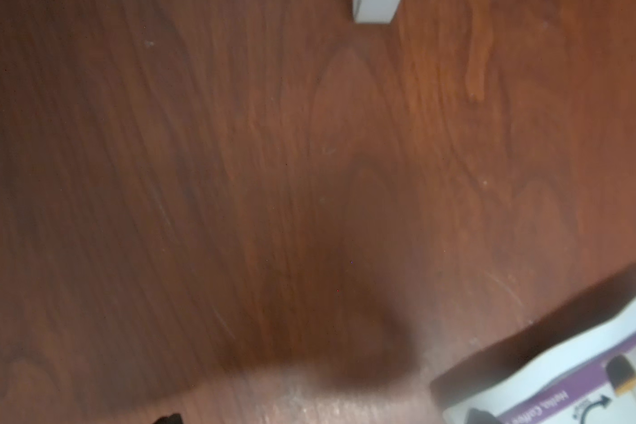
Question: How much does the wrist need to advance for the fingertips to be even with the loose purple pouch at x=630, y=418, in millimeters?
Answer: 18

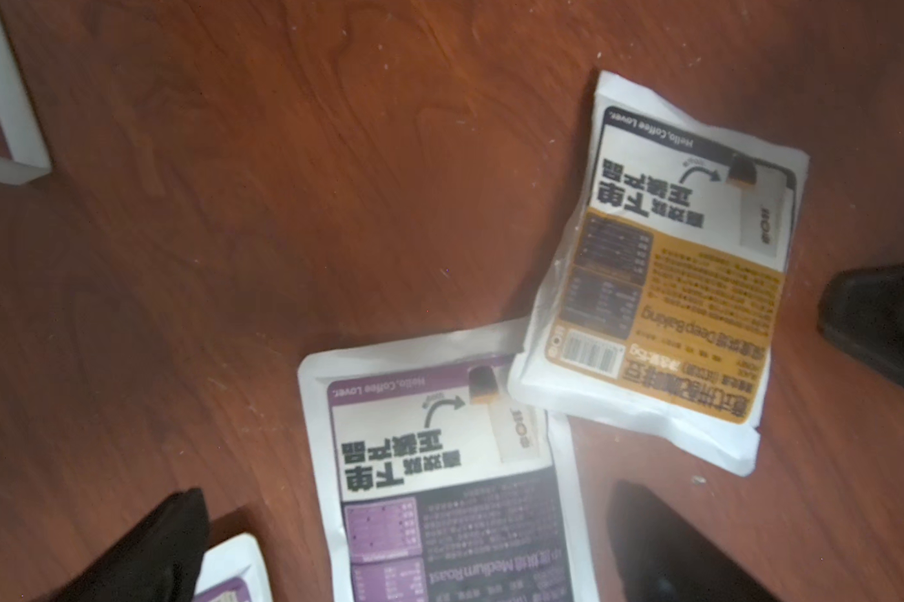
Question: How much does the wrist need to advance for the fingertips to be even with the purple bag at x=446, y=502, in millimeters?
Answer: 45

